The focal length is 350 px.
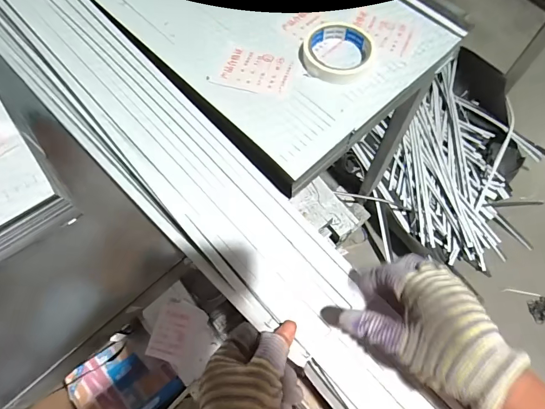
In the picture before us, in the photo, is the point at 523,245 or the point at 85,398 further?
the point at 523,245

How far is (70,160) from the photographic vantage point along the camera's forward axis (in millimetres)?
488

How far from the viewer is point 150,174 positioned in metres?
0.39

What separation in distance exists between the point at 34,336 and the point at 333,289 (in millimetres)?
320

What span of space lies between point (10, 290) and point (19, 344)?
2.37 inches

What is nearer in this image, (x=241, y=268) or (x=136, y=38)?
(x=241, y=268)

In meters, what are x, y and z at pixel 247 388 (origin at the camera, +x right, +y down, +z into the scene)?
(-0.019, 0.140, 0.270)

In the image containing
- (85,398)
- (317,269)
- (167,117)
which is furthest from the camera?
(85,398)

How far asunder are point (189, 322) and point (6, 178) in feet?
1.61

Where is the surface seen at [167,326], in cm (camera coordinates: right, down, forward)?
(-22.4, 26.1, 77.2)

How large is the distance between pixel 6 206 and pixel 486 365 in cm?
46.3

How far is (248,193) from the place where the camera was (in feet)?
1.27

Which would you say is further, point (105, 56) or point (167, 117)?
point (105, 56)

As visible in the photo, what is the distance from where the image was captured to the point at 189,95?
0.45 m

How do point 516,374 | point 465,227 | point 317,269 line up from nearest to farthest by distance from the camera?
point 516,374
point 317,269
point 465,227

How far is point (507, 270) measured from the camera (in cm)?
125.2

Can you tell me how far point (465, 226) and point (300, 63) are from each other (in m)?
1.08

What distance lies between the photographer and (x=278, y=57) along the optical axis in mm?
468

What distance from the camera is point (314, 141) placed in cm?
40.6

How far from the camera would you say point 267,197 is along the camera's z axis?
38.6 centimetres

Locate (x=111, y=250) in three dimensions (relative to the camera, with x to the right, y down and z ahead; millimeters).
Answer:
(-193, 56, 441)

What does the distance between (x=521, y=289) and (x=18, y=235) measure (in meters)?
1.48

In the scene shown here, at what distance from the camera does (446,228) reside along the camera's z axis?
4.166 feet
